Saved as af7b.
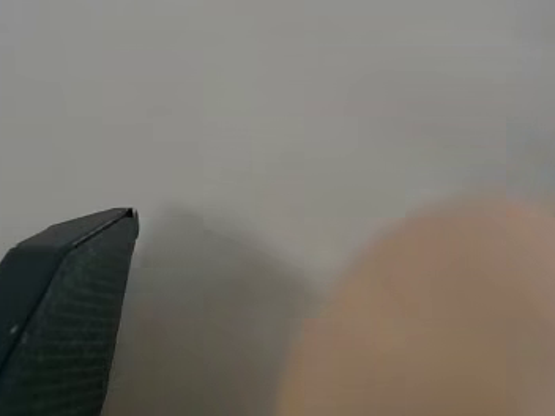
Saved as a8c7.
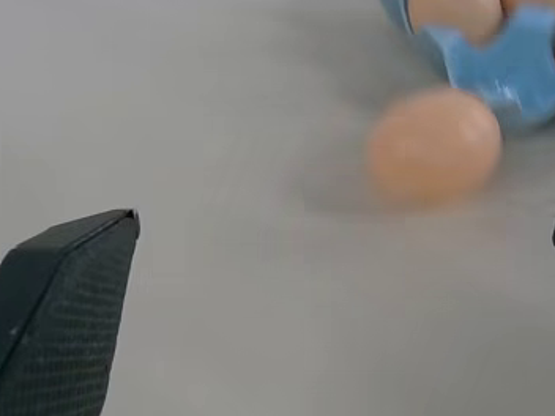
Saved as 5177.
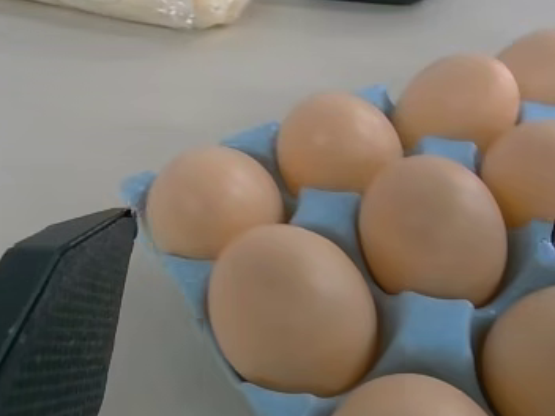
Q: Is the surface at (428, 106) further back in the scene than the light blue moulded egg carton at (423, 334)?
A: yes
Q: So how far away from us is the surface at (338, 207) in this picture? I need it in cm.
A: 17.3cm
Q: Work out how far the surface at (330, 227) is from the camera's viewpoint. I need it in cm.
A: 16.7cm
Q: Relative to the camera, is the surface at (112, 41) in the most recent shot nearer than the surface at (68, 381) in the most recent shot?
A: no
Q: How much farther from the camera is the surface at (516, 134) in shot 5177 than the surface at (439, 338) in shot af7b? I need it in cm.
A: 12.2cm
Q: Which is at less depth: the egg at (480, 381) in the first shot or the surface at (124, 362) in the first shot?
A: the egg at (480, 381) in the first shot
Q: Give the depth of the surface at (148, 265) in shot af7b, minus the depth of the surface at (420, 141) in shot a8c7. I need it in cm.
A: -9.1cm
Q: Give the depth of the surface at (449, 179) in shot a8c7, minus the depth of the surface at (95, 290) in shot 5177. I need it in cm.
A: 10.4cm
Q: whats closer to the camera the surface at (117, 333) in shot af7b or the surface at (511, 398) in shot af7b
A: the surface at (511, 398) in shot af7b
